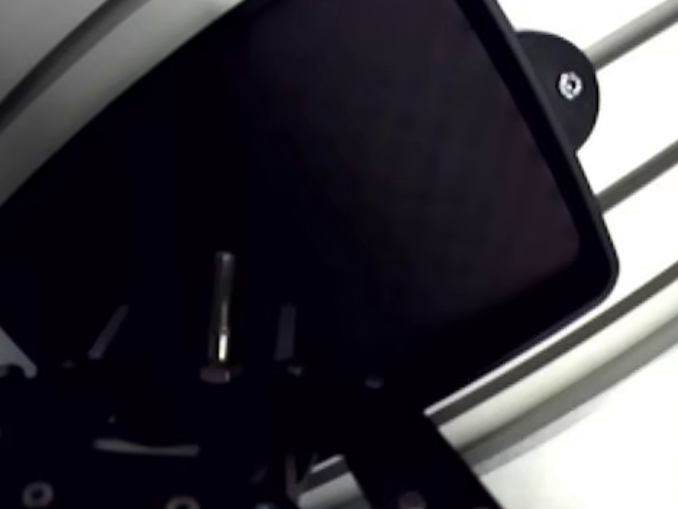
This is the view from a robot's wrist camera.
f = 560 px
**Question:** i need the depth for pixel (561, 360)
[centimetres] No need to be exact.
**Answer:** Estimated at 22 centimetres.

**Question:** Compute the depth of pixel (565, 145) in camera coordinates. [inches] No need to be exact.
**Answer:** 6 inches or so.

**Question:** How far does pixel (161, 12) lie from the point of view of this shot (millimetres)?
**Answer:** Maybe 156 millimetres.

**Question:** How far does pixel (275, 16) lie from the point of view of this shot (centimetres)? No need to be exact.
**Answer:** That's 16 centimetres.

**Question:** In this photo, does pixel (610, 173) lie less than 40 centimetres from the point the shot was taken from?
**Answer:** yes

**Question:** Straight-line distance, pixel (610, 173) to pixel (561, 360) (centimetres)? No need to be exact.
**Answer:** Straight line: 8 centimetres.

